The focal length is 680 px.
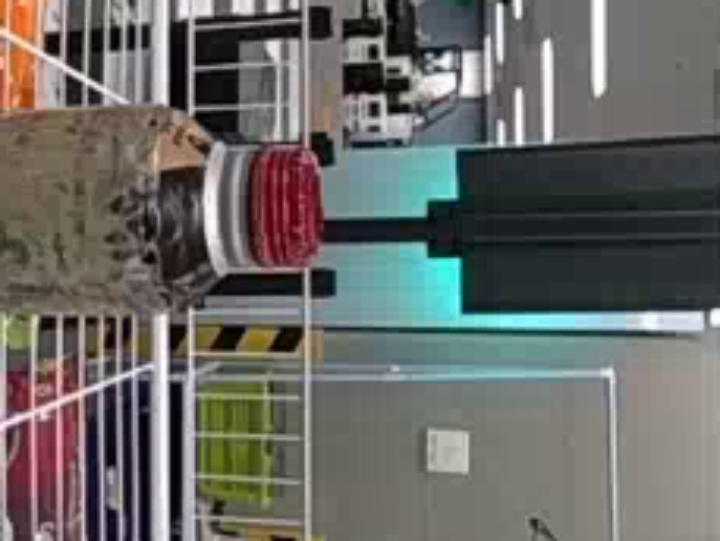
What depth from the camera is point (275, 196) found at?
0.651ft

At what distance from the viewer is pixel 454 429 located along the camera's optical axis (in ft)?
6.659

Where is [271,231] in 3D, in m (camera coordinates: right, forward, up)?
(-0.027, 0.201, 0.012)

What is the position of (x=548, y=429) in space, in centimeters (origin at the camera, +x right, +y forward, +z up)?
(51.5, 200.5, -44.3)

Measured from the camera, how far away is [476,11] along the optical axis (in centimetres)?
847.7

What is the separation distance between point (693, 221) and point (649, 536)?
3.607 feet

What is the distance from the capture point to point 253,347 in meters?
1.988

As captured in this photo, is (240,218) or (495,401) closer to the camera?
(240,218)

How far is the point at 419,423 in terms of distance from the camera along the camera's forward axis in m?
2.040

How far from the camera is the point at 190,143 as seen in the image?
0.194 metres

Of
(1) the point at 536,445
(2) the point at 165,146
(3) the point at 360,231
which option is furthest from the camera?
(1) the point at 536,445

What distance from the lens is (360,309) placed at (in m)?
2.067

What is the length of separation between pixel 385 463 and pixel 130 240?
1952 mm

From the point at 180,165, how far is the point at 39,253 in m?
0.049

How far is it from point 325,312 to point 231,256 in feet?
6.153

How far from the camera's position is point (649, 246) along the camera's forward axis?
1.349 metres

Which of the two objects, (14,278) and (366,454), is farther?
(366,454)

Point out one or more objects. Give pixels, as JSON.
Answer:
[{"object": "clear plastic bottle", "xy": [36, 212]}]
